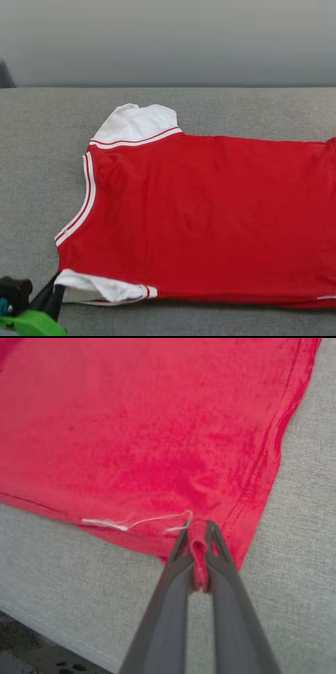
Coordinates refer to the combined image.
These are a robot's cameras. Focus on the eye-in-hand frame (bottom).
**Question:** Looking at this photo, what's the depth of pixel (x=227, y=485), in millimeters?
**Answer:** 153

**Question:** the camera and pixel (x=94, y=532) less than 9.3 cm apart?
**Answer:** no

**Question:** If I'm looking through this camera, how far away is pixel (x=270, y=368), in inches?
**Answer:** 6.7

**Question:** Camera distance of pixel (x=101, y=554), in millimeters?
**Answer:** 177

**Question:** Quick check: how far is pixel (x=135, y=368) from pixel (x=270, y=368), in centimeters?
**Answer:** 11.6

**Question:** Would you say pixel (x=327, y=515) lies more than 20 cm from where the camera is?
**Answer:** no

